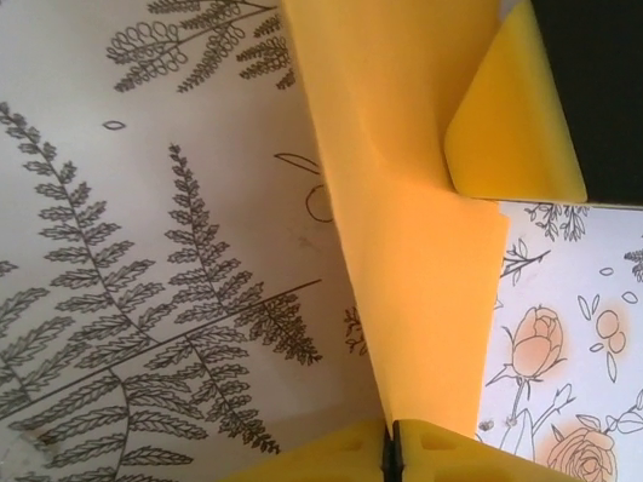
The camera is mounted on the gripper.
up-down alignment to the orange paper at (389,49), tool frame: Up: 0.070 meters.
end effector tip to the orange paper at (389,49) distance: 0.084 meters.
